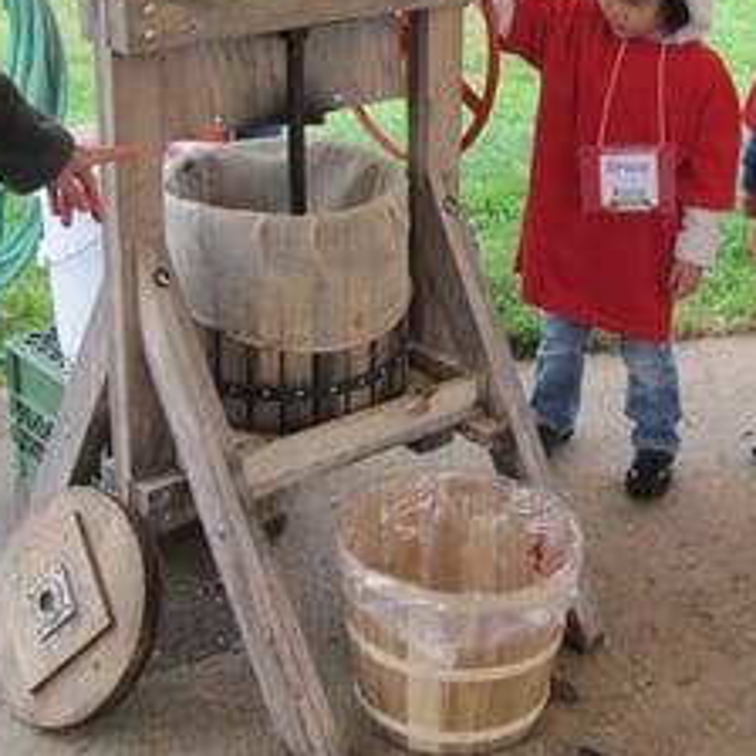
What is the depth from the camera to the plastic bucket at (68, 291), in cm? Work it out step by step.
Edges: (59, 217), (66, 364)
True size across the view ≈ 28.8 cm
Apparent size = sqrt((66 - 59)^2 + (364 - 217)^2) = 147 px
Focal length ≈ 1620 px
Distance = focal length * true size / apparent size = 1620 * 28.8 / 147 = 317.4 cm
